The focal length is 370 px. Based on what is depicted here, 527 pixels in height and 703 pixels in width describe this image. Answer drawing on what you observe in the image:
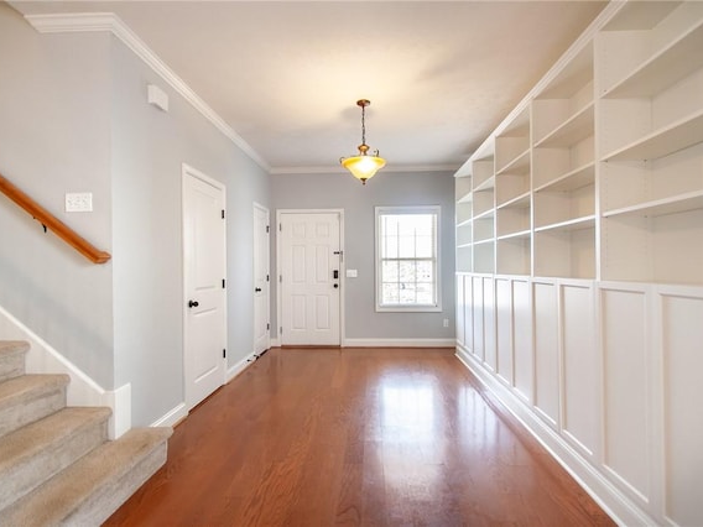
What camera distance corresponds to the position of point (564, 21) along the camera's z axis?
87.2 inches

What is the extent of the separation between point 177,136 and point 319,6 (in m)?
1.52

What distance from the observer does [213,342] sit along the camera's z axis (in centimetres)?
352

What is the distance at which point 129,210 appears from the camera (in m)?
2.34

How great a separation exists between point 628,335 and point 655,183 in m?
0.83

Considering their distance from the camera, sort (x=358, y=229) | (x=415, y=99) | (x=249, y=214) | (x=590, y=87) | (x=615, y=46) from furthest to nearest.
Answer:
(x=358, y=229) > (x=249, y=214) > (x=415, y=99) > (x=590, y=87) > (x=615, y=46)

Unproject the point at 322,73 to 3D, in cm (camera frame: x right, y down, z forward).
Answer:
(-22, -143, 278)

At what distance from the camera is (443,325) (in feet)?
17.8

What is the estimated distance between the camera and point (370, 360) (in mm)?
4723

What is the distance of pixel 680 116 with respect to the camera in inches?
70.1

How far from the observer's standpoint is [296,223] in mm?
5556

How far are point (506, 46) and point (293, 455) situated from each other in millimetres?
3029

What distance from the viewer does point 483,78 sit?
114 inches

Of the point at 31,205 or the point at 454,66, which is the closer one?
the point at 31,205

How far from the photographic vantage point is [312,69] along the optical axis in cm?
273

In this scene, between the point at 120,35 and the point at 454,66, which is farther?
the point at 454,66

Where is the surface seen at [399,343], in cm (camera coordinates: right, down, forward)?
(71, 118, 546)

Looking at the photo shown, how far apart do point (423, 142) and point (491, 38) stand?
2.03 metres

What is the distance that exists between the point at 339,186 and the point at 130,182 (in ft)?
11.3

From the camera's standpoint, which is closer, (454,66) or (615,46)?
(615,46)

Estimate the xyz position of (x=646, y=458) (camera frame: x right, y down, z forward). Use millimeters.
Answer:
(1289, 851, 1613)

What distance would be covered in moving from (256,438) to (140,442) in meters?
0.74

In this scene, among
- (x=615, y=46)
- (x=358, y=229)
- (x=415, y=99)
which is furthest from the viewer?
(x=358, y=229)
